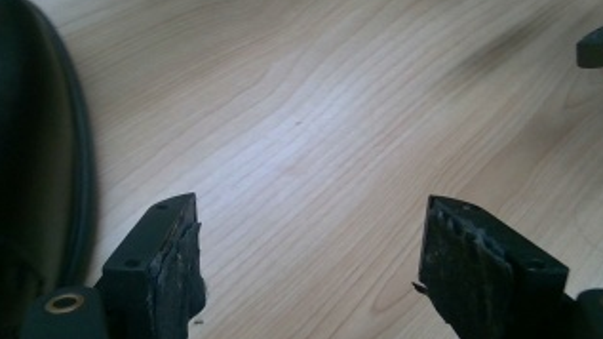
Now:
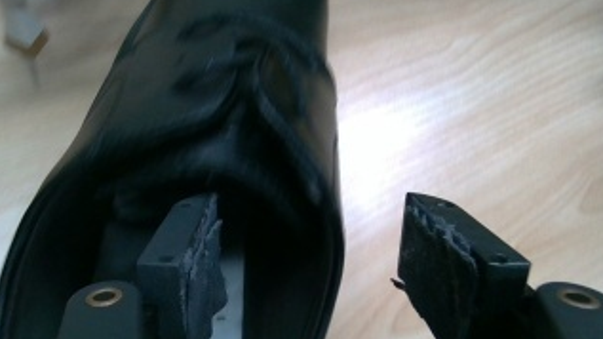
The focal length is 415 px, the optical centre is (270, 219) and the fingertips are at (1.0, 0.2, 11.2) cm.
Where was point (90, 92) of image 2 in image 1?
out of view
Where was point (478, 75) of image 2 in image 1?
[305, 99]
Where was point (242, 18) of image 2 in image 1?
out of view
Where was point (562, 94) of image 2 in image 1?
[408, 97]
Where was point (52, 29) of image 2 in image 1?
out of view
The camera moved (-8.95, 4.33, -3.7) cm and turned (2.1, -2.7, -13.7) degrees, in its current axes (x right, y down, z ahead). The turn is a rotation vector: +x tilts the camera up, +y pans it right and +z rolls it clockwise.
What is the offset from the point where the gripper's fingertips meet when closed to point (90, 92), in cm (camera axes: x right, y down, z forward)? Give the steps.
In image 1: out of view, so can't triangulate
Estimated depth ≈ 20.4 cm
Right of the camera = (x - centre x) * depth / focal length = (90 - 270) * 20.4 / 415 = -8.8 cm
Down from the camera = (y - centre y) * depth / focal length = (92 - 219) * 20.4 / 415 = -6.2 cm
Offset = (right, down, depth) - fingertips = (-8.8, -6.2, 20.4) - (1.0, 0.2, 11.2) = (-9.8, -6.4, 9.2) cm
Between the fingers? no
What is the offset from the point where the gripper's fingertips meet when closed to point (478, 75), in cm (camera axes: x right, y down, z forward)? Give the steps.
In image 1: (305, 99)
Lens distortion: small
Without the rotation = (305, 99) rotated by (-2.1, 2.7, 13.7) degrees = (350, 128)
Parallax in x = 350 - 478 = -128 px
Pixels from centre = 350 - 270 = 80 px
Depth = (focal length * move right - pixels from centre * move ahead) / parallax = (415 * (-8.95) - 80 * (-3.7)) / (-128) = (-3714.25 - (-296)) / (-128) = -3418.25 / (-128) = 26.7 cm
Right of the camera ≈ 13.6 cm
Down from the camera ≈ -9.3 cm
Offset = (right, down, depth) - fingertips = (13.6, -9.3, 26.7) - (1.0, 0.2, 11.2) = (12.6, -9.5, 15.5) cm
Between the fingers? no
